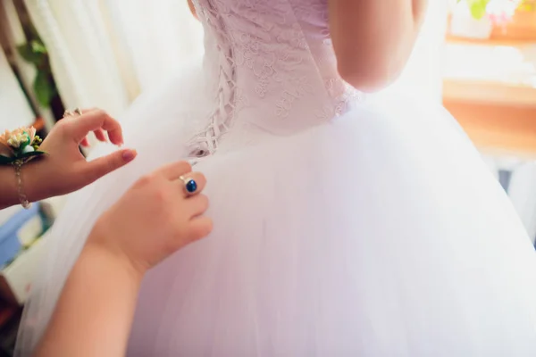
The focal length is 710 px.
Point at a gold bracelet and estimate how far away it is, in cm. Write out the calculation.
Location: (20, 186)
Endpoints: (16, 161), (26, 209)
Size in the image = sqrt((26 - 16)**2 + (209 - 161)**2) = 49 px
Physical size ~ 4.8 cm
Depth = focal length * physical size / size in the image = 710 * 4.8 / 49 = 69.6 cm
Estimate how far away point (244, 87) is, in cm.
70.4
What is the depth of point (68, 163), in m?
0.694
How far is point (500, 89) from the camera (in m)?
0.939
